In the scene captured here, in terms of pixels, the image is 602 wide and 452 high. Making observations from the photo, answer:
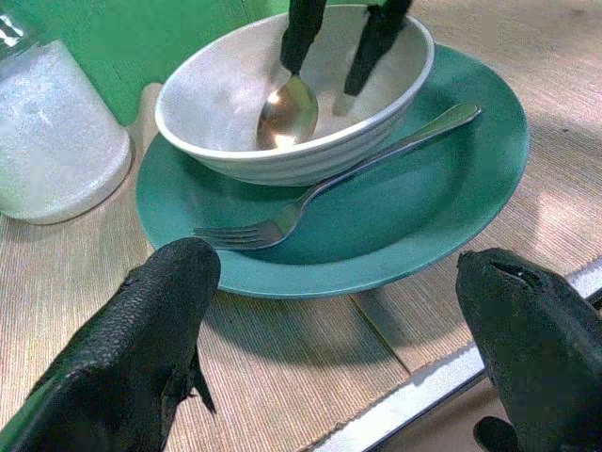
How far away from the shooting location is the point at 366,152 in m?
0.177

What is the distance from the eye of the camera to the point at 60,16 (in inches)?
11.04

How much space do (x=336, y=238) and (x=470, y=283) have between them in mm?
104

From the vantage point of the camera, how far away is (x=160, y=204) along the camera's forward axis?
216mm

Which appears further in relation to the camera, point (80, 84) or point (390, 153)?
point (80, 84)

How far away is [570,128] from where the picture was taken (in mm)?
211

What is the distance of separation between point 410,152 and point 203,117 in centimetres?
12.7

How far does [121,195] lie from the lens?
277 millimetres

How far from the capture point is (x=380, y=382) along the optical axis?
0.492 feet

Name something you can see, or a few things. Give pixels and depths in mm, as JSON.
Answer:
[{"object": "steel fork", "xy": [310, 197], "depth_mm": 197}]

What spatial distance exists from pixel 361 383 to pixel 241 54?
0.717 ft

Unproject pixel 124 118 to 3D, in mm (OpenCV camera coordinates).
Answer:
(-160, -98, 343)

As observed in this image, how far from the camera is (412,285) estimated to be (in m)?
0.171

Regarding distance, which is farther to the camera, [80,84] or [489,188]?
[80,84]

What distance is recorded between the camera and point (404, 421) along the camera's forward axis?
0.141 meters

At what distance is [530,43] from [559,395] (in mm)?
301

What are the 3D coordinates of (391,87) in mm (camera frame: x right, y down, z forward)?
(49, -78, 211)

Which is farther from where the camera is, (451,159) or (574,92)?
(574,92)
